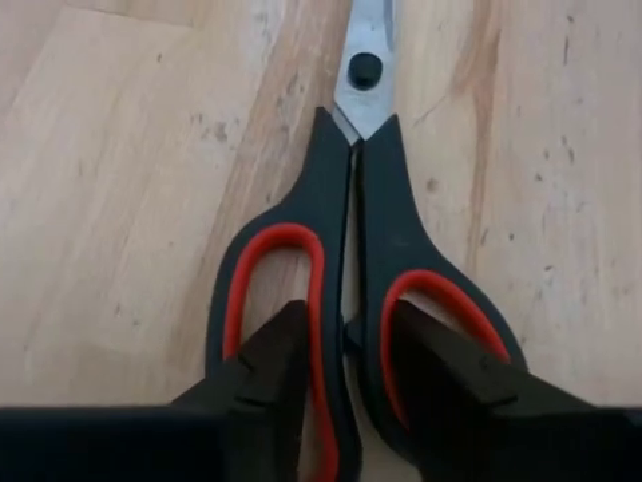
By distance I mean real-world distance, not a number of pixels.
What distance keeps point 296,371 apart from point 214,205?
43 mm

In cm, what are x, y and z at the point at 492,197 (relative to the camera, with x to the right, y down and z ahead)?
(4.2, -1.1, 10.8)

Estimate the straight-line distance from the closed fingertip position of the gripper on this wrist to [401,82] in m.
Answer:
0.062

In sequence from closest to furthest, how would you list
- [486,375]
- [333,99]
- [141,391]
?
[486,375] → [141,391] → [333,99]

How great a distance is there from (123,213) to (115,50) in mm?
42

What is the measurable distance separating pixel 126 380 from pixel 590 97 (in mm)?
135

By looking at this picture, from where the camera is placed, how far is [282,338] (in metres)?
0.081

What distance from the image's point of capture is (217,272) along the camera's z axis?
0.096 meters

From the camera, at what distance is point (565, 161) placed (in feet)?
0.373

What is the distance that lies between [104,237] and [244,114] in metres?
0.043

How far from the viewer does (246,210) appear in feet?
0.326

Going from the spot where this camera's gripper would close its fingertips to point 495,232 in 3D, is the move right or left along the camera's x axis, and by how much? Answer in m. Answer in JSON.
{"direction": "right", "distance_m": 0.036}

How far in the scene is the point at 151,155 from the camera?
0.326ft

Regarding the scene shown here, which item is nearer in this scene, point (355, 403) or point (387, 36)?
point (355, 403)

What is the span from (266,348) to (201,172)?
4.6 centimetres

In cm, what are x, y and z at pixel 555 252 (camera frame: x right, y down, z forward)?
(5.7, 0.3, 10.7)

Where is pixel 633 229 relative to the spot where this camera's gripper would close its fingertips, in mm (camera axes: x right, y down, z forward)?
(73, -22, 2)

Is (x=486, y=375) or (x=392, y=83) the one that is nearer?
(x=486, y=375)

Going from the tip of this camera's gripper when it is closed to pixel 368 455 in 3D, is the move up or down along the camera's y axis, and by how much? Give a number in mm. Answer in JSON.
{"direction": "down", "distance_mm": 27}

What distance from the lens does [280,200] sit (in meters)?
0.102

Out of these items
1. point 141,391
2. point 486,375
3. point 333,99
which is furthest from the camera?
point 333,99

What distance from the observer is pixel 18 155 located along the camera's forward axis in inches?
3.75

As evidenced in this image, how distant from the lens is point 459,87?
11.5 cm

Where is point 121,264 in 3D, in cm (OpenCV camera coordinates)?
(-4.4, 0.5, 9.3)

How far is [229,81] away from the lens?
107 millimetres

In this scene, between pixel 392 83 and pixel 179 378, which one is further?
pixel 392 83
